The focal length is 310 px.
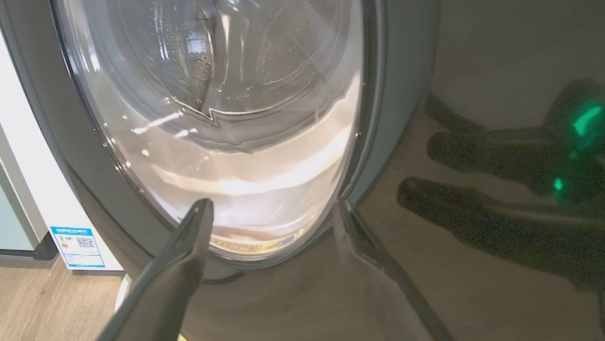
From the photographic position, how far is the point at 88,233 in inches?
19.38

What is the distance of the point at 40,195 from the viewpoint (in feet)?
1.395

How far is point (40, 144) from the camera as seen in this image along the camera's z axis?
382 mm

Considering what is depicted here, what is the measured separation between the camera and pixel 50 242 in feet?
1.728

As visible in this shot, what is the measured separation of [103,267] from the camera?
0.553m

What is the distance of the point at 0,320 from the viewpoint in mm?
482

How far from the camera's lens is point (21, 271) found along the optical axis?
21.94 inches

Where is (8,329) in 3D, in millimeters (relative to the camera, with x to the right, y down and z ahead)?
(-505, 277, 474)

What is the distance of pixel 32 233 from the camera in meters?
0.481

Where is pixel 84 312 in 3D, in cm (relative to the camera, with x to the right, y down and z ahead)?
(-39.3, 25.9, 52.1)

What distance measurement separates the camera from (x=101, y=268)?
55.5 cm
